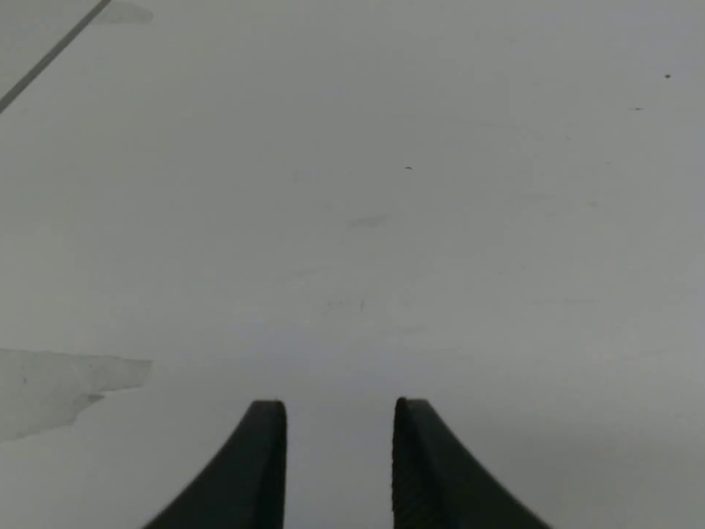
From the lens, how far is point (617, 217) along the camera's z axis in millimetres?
315

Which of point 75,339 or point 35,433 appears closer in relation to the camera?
point 35,433

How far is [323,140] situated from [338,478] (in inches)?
7.99

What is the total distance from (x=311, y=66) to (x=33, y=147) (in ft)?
0.58

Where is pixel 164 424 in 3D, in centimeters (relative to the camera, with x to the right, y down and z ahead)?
(-6.8, 5.8, 23.7)

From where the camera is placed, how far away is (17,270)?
0.30 meters

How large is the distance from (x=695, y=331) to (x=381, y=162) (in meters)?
0.17

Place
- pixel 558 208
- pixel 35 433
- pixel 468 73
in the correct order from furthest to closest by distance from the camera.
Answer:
pixel 468 73
pixel 558 208
pixel 35 433

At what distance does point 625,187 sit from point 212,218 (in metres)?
0.20

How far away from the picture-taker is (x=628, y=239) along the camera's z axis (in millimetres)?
304

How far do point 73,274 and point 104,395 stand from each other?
7.3 cm

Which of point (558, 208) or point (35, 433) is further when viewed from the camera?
point (558, 208)

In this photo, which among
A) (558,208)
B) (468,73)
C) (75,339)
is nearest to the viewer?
(75,339)

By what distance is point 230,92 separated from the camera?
409 millimetres

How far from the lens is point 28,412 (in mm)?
241

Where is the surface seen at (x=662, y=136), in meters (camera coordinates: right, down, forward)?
(0.162, -0.067, 0.361)

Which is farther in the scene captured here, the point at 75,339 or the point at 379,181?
the point at 379,181

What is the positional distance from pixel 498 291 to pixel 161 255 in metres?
0.15

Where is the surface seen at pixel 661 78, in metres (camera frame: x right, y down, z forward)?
(0.181, -0.109, 0.405)

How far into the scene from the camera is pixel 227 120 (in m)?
0.39

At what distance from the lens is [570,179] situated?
33.7 centimetres

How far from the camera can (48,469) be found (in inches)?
8.83

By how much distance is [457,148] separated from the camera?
0.36 metres
